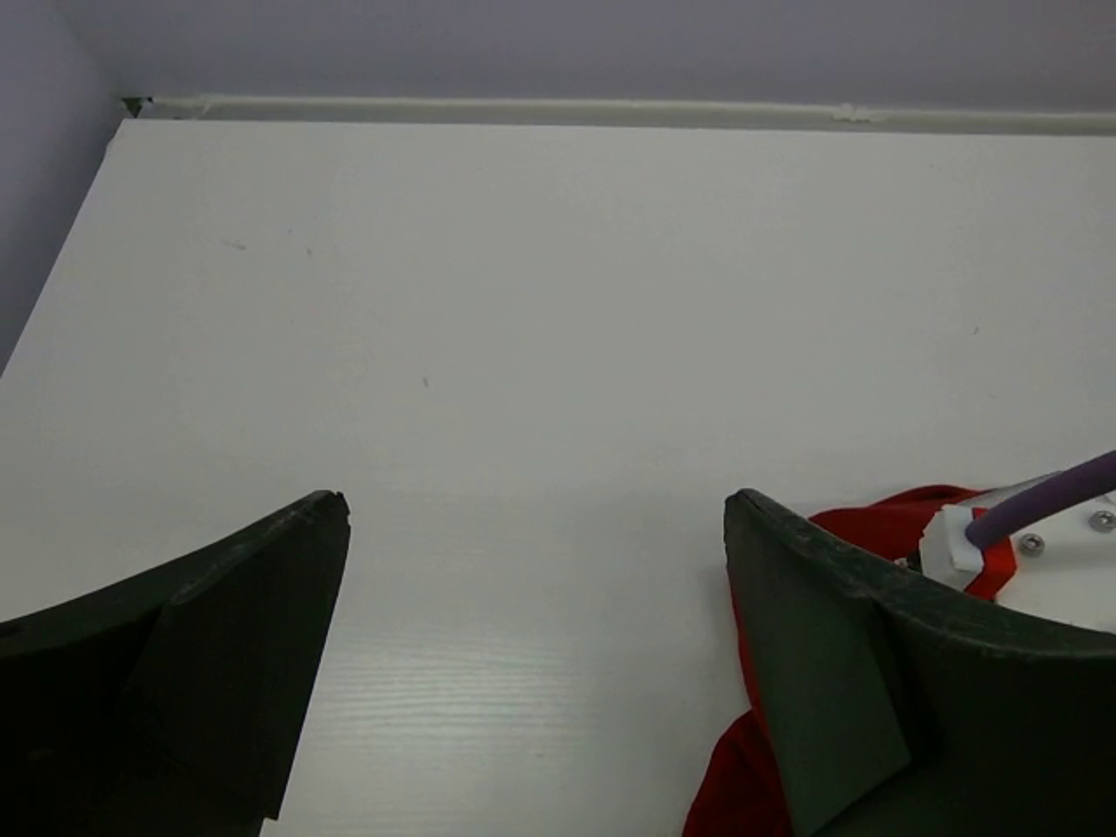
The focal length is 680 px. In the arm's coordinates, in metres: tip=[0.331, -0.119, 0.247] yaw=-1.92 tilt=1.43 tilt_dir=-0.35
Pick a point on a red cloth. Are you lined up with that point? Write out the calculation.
Red cloth: pixel (738, 801)
Where the gripper would land if lowered vertically: (548, 691)
Gap right in the picture ≈ 0.090 m
Gap up in the picture ≈ -0.051 m
Picture right, in the arm's axes = (cos(yaw), sin(yaw)) = (cos(-1.92), sin(-1.92)) = (-0.342, -0.940)
Picture up, in the arm's axes = (-sin(yaw), cos(yaw)) = (0.940, -0.342)
Move = gap right × picture right + gap up × picture up = 0.090 × (-0.342, -0.940) + (-0.051) × (0.940, -0.342) = (-0.079, -0.067) m
Target = tip + move = (0.331, -0.119) + (-0.079, -0.067) = (0.252, -0.186) m
Distance to move = √((-0.079)² + (-0.067)²) = 0.104 m
Lined up (within 0.02 m)? 0.104 ≥ 0.02, so no
